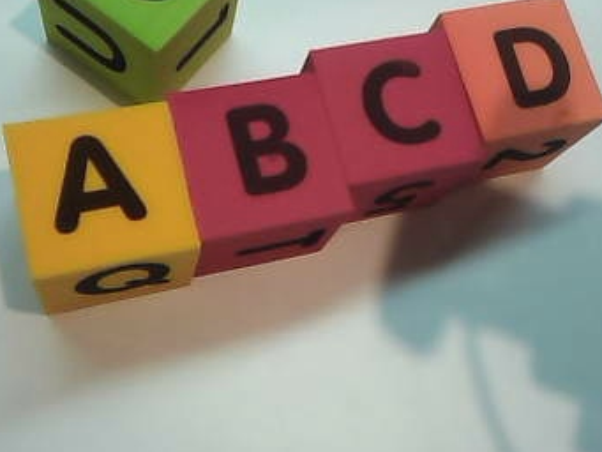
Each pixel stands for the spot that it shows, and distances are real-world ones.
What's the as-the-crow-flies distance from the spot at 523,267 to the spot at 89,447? 17.4 cm
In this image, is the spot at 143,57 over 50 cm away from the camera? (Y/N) N
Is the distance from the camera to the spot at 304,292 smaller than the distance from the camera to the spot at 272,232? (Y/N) N
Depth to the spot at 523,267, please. 31.6 cm
